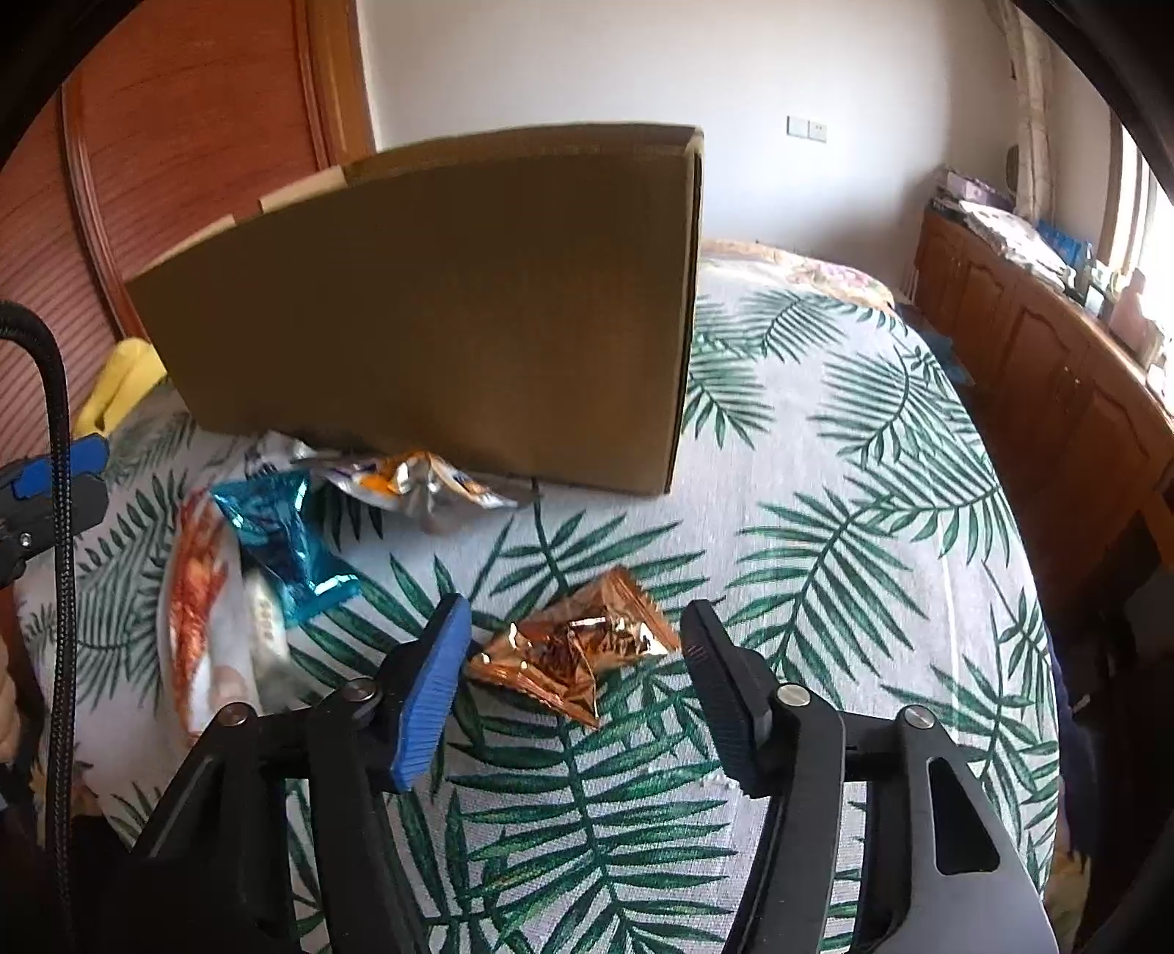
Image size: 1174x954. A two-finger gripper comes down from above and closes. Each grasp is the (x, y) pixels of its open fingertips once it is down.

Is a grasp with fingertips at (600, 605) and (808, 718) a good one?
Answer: No

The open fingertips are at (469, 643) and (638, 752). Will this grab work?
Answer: Yes

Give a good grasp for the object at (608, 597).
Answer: [[521, 599], [657, 693]]

